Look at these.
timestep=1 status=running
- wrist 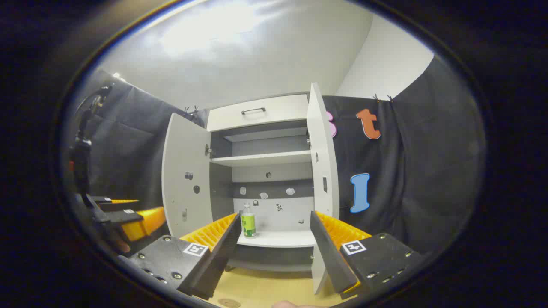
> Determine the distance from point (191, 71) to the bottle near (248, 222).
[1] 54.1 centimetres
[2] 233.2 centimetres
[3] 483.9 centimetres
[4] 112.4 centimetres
2
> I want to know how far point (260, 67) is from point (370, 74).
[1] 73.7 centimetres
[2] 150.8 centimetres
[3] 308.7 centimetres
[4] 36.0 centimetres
2
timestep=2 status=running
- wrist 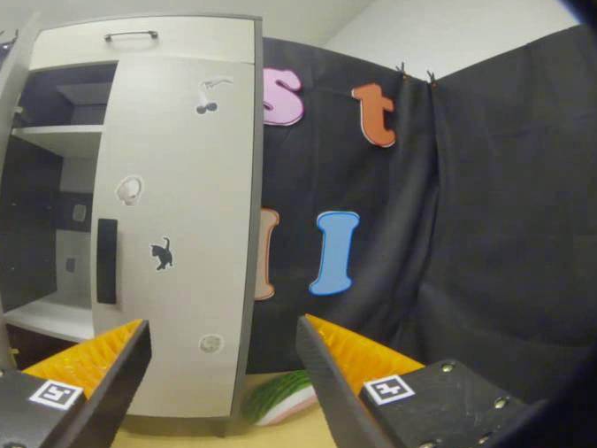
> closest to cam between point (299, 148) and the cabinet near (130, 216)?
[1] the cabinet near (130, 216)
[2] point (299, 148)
1
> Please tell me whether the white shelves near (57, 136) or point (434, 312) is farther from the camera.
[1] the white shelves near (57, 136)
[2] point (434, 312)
2
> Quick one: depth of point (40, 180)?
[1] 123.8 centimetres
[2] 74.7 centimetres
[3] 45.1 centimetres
3
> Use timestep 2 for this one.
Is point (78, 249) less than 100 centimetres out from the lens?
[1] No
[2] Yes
2
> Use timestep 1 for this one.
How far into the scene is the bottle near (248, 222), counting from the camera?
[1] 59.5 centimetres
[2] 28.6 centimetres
1
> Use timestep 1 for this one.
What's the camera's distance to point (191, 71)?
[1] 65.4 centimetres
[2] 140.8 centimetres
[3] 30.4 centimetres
2
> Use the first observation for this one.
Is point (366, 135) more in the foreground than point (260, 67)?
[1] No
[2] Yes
2
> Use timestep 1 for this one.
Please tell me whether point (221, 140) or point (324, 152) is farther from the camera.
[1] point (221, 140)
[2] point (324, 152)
1
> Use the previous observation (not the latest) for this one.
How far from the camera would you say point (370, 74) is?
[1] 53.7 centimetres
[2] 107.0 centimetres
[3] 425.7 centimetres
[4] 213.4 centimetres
2
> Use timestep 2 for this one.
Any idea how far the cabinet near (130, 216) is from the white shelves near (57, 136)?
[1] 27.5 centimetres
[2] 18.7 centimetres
1
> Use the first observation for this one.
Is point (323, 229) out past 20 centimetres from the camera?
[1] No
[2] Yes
1
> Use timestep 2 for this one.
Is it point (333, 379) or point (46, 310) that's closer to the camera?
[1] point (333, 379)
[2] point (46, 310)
1
